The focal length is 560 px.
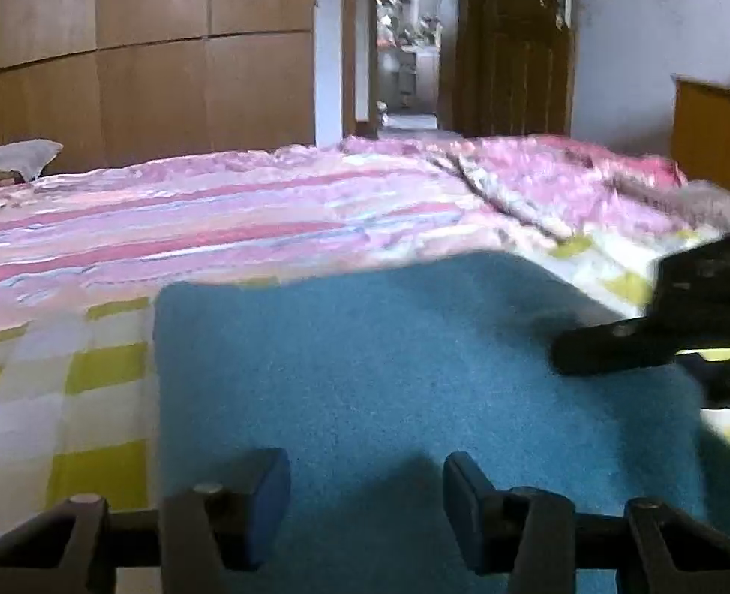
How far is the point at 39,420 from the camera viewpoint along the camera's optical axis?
0.962 ft

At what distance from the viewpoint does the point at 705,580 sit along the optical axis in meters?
0.06

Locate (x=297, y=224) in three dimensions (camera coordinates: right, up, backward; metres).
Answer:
(-0.079, 0.086, -0.655)

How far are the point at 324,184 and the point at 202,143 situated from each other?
147.5cm

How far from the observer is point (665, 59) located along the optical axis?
1.85 meters

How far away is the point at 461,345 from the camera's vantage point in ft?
0.68

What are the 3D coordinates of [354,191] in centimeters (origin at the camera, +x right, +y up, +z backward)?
(-1.5, 14.8, -77.9)

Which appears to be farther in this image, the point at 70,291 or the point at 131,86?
the point at 131,86

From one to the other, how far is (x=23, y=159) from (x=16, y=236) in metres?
0.65

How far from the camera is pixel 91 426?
289 mm

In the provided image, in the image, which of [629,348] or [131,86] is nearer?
[629,348]

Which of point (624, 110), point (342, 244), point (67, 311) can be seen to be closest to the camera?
point (67, 311)

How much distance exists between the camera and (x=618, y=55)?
206.7 cm

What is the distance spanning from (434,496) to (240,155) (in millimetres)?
1049

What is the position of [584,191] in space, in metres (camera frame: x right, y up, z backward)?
(0.351, 0.173, -0.845)

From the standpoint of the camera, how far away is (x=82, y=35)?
5.754 feet

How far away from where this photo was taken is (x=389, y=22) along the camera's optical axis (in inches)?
181.59

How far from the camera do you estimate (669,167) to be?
101.8 centimetres

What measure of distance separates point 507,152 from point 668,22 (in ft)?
4.49

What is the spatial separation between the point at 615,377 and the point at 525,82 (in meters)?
2.73

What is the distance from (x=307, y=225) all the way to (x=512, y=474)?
519mm

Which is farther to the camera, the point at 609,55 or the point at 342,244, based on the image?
the point at 609,55

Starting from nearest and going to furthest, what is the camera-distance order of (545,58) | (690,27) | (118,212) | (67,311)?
(67,311) < (118,212) < (690,27) < (545,58)
